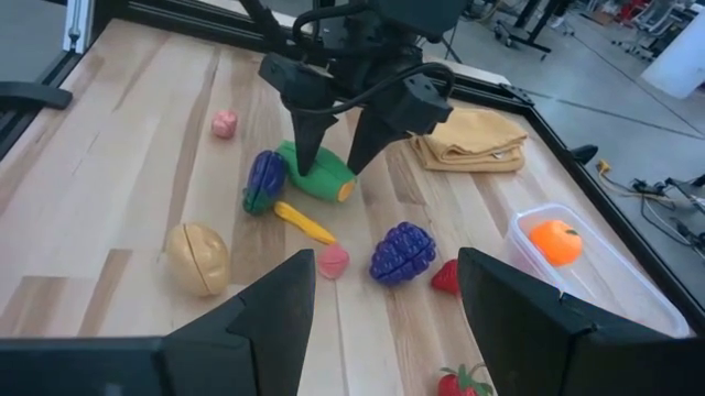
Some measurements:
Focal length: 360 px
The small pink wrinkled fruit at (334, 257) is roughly 26 mm across.
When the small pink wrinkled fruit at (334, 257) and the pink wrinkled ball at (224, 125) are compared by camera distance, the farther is the pink wrinkled ball.
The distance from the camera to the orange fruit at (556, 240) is 392 mm.
